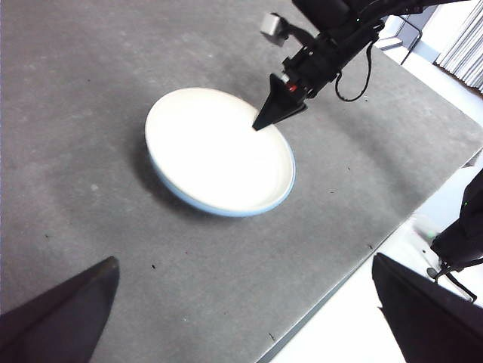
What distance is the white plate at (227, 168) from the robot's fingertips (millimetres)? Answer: About 370 millimeters straight-line.
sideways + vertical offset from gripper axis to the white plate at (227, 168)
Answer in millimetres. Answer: It's 29 millimeters to the left and 82 millimeters down in the gripper's frame.
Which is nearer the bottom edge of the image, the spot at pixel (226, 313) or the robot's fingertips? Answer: The spot at pixel (226, 313) is nearer the bottom of the image than the robot's fingertips.
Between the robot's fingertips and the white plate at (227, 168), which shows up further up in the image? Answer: In the image, the white plate at (227, 168) appears further up.
